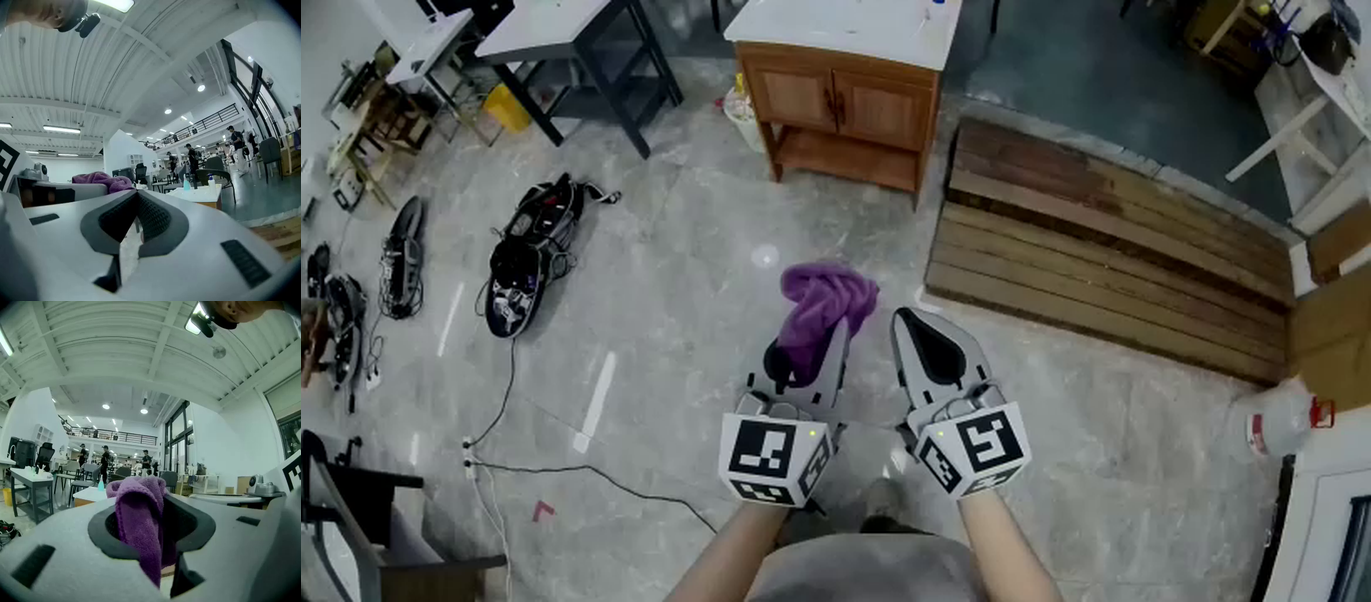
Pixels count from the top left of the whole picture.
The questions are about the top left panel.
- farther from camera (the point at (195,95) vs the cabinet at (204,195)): point at (195,95)
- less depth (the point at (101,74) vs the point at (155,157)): point at (101,74)
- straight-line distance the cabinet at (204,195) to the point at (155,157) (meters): 5.4
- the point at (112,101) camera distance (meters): 2.0
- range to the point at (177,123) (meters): 6.6
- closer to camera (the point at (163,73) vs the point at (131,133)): point at (163,73)
